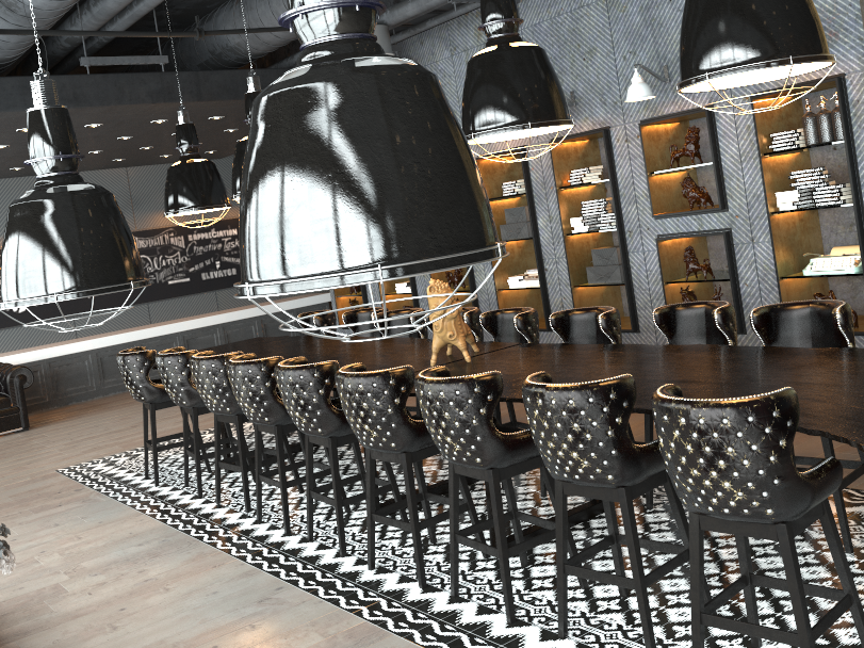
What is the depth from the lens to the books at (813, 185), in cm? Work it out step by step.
Edge pixels: (792, 187), (833, 184)
Actual size across the view: about 30.5 cm
Size in pixels = sqrt((833 - 792)^2 + (187 - 184)^2) = 41 px
Focal length: about 940 px
Distance from the camera = focal length * actual size / size in pixels = 940 * 30.5 / 41 = 699.3 cm
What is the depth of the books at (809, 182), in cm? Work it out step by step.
Edge pixels: (791, 183), (827, 182)
Actual size across the view: about 26.8 cm
Size in pixels = sqrt((827 - 791)^2 + (183 - 182)^2) = 36 px
Distance from the camera = focal length * actual size / size in pixels = 940 * 26.8 / 36 = 699.8 cm
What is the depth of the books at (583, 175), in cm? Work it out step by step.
Edge pixels: (569, 175), (601, 175)
Actual size across the view: about 29.6 cm
Size in pixels = 601 - 569 = 32 px
Distance from the camera = focal length * actual size / size in pixels = 940 * 29.6 / 32 = 869.5 cm
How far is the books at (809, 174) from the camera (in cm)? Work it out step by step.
Edge pixels: (790, 174), (828, 172)
Actual size across the view: about 28.5 cm
Size in pixels = sqrt((828 - 790)^2 + (174 - 172)^2) = 38 px
Distance from the camera = focal length * actual size / size in pixels = 940 * 28.5 / 38 = 705.0 cm
